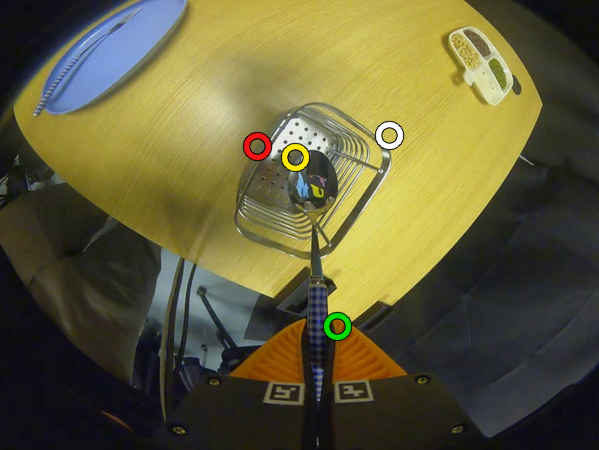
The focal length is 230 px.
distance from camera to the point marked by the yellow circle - 22.5 cm.
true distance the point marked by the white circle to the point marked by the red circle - 14.8 cm.
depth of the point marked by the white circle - 23.4 cm.
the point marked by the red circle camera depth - 21.2 cm.
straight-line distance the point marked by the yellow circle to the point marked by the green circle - 18.0 cm.
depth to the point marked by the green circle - 11.9 cm.
